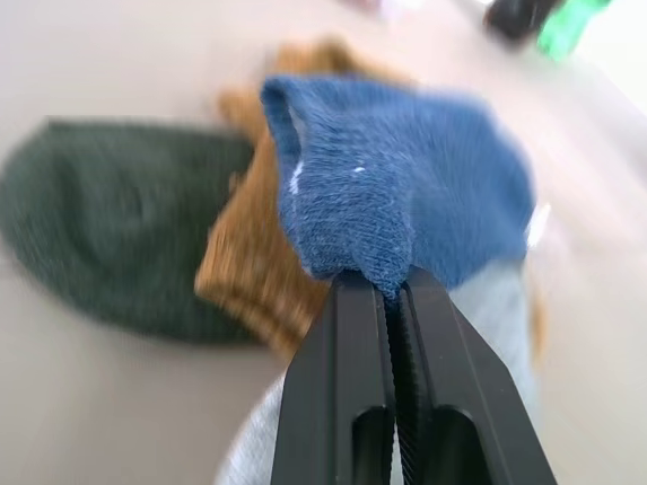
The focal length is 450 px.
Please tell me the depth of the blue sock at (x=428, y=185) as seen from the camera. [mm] Its depth is about 121 mm.
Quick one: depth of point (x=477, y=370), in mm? Point (x=477, y=370) sits about 64 mm away.
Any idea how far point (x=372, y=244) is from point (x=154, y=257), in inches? Best guess: 3 in.
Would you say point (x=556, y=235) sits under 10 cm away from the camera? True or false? False
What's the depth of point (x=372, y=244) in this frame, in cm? Somewhere near 9 cm.
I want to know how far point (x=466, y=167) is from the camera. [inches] I'd say 6 in.
